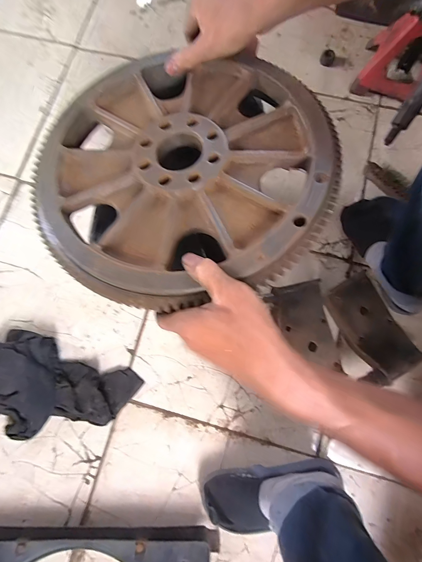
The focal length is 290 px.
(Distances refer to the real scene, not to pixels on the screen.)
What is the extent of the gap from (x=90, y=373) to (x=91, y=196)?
0.441 meters

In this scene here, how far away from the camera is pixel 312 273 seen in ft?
2.067

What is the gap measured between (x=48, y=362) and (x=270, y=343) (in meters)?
0.541

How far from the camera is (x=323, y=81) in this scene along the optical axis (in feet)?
2.322

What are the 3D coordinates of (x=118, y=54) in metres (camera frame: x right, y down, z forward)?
(-0.244, -0.601, 0.739)

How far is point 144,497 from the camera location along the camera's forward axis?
58.2 cm

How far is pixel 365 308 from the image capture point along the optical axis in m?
0.605

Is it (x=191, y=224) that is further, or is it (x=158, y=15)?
(x=158, y=15)

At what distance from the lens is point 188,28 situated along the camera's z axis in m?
0.328

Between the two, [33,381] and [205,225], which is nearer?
[205,225]

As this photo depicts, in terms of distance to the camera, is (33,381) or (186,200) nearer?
(186,200)

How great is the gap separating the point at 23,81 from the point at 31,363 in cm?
71.9

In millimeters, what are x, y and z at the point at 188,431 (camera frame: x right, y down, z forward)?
(-44, 300, 596)

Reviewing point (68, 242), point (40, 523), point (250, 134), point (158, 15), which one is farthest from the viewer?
point (158, 15)

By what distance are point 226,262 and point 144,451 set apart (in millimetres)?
516

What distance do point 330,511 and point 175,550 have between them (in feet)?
1.000

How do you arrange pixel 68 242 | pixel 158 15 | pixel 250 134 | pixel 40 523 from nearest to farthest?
1. pixel 68 242
2. pixel 250 134
3. pixel 40 523
4. pixel 158 15

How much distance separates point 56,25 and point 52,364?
881 millimetres

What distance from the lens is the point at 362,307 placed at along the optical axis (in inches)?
23.80

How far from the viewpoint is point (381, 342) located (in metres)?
0.585

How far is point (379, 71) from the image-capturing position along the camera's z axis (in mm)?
652

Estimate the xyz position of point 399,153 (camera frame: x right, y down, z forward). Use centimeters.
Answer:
(44.5, -30.4, 67.4)

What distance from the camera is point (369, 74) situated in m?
0.665
